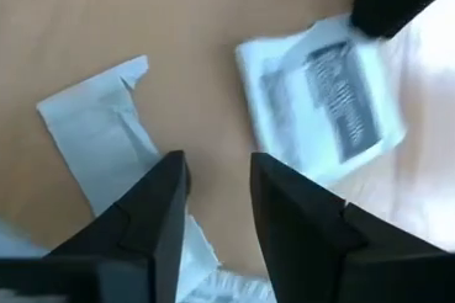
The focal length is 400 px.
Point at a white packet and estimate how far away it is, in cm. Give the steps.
Pixel: (324, 110)
Edge pixels: (298, 33), (344, 175)
Size in the image = √((344 - 298)² + (175 - 33)²) = 149 px
Real size ≈ 5.2 cm
Distance = focal length · real size / size in the image = 400 · 5.2 / 149 = 14.0 cm
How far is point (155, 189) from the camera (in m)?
0.082
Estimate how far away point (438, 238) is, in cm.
15.4
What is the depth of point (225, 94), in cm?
12.5
